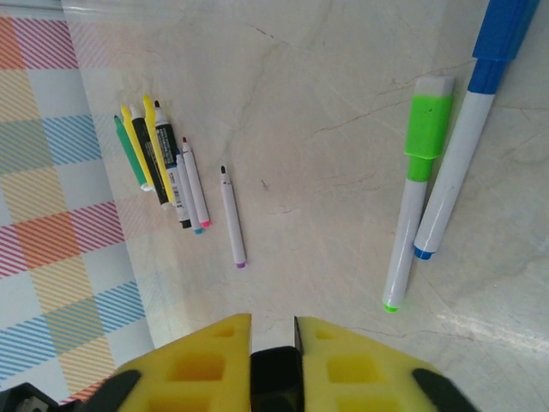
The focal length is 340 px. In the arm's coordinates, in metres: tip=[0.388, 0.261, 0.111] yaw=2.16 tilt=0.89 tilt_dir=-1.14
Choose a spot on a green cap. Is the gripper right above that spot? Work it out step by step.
Green cap: at (121, 130)
Spot straight below the gripper: (432, 244)
Error right in the picture ≈ -0.414 m
Error up in the picture ≈ 0.017 m
Picture right, in the arm's axes = (cos(yaw), sin(yaw)) = (cos(2.16), sin(2.16)) = (-0.556, 0.831)
Picture up, in the arm's axes = (-sin(yaw), cos(yaw)) = (-0.831, -0.556)
Move = error right × picture right + error up × picture up = -0.414 × (-0.556, 0.831) + 0.017 × (-0.831, -0.556) = (0.216, -0.353) m
New position = tip + move = (0.388, 0.261) + (0.216, -0.353) = (0.604, -0.092) m
Length of the move = √(0.216² + (-0.353)²) = 0.414 m
Lined up (within 0.02 m)? 0.414 ≥ 0.02, so no
